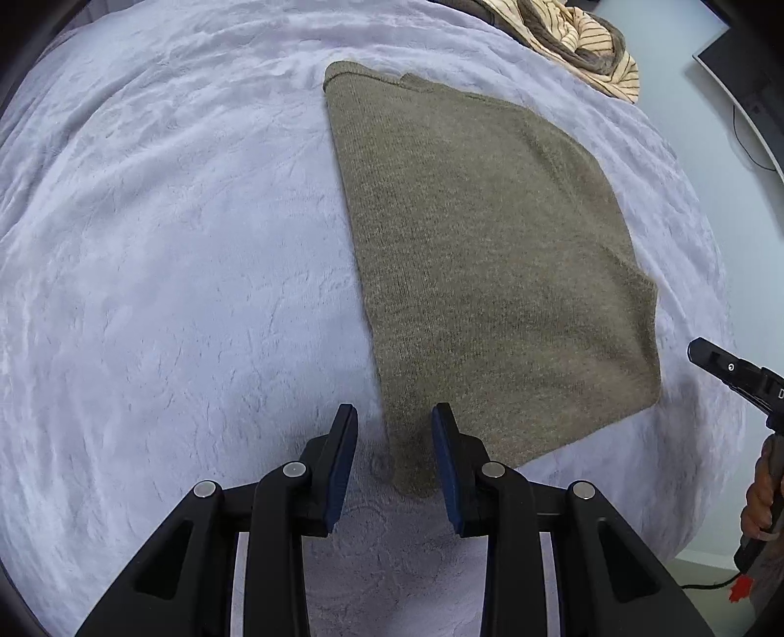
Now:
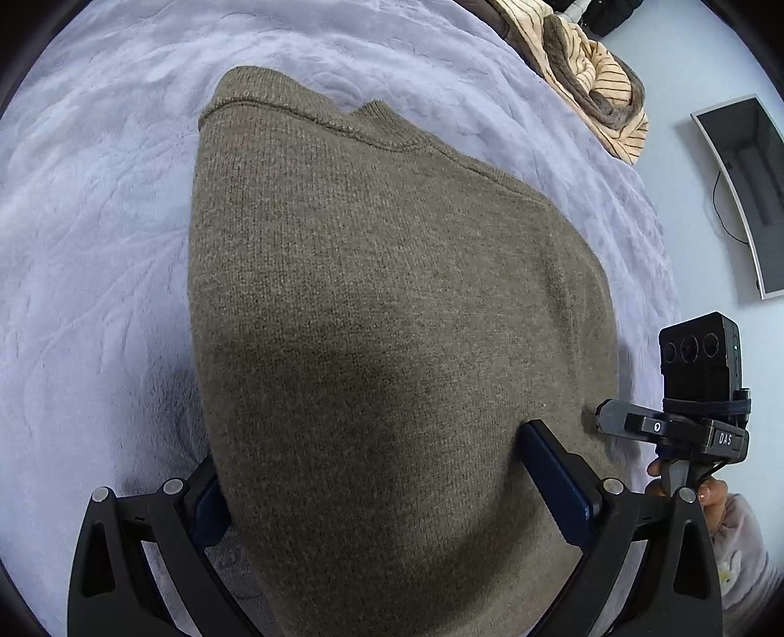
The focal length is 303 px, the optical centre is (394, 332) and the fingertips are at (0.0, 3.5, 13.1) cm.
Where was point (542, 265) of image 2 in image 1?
[523, 134]
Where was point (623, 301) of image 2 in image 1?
[631, 190]
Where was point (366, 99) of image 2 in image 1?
[404, 73]
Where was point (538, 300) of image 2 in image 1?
[522, 148]
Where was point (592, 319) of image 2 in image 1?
[576, 169]
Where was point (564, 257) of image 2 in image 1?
[539, 132]
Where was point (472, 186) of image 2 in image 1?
[469, 104]
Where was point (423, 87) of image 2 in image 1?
[435, 65]
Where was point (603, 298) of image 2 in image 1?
[584, 158]
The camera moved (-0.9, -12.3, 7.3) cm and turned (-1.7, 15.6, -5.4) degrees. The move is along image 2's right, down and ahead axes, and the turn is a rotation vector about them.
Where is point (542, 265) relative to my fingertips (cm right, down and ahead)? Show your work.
In image 1: (523, 134)
Lens distortion: too large to triangulate
Estimated depth ≈ 13.4 cm
Right of the camera ≈ 7.3 cm
Down from the camera ≈ -3.3 cm
From the fingertips = (right, down, depth) - fingertips = (7.3, -3.3, 13.4) - (0.0, 3.5, 13.1) = (7.3, -6.8, 0.3) cm
Would the fingertips close on that exact spot? no
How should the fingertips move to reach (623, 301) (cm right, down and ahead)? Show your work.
In image 1: (631, 190)
Lens distortion: too large to triangulate
Estimated depth ≈ 23.7 cm
Right of the camera ≈ 22.7 cm
Down from the camera ≈ -3.1 cm
From the fingertips = (right, down, depth) - fingertips = (22.7, -3.1, 23.7) - (0.0, 3.5, 13.1) = (22.7, -6.6, 10.6) cm
Would the fingertips close on that exact spot? no
